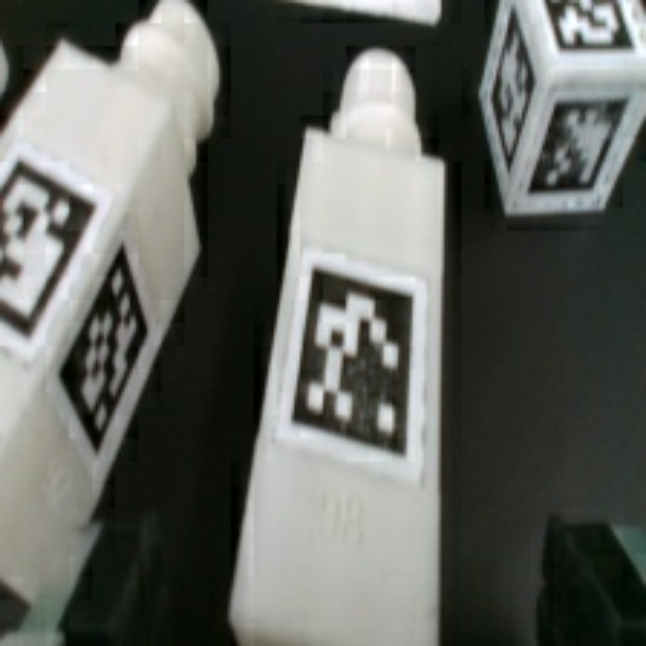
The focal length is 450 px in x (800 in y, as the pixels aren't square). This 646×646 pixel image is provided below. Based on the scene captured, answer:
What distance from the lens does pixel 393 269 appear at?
0.088 m

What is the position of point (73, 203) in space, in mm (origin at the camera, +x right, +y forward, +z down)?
(-51, 92, -13)

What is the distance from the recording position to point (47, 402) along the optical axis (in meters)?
0.082

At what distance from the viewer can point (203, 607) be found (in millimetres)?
96

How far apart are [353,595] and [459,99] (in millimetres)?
112

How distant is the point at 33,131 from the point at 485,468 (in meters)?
0.109

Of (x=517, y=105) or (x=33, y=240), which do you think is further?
(x=517, y=105)

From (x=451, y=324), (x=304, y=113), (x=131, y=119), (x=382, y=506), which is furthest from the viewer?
(x=304, y=113)

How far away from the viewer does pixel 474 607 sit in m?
0.098

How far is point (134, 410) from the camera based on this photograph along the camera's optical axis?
11.0 centimetres

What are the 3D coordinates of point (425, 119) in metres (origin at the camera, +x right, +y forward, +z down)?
(0.031, 0.147, -0.036)

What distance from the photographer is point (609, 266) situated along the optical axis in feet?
0.425

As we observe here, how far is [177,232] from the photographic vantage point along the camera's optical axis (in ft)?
0.368

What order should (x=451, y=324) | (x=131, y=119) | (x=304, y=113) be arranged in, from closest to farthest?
(x=131, y=119) < (x=451, y=324) < (x=304, y=113)

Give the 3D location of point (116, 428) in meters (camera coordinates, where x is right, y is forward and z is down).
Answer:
(-0.048, 0.103, 0.014)

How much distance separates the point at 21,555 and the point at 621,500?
0.126 m

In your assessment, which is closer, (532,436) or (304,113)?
(532,436)

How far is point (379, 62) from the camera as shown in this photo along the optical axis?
117 mm

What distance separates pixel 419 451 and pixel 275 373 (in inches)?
1.01

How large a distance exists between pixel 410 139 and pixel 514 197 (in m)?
0.041

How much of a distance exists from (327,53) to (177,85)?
2.26 inches

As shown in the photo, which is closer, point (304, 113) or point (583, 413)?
point (583, 413)

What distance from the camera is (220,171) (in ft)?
0.447
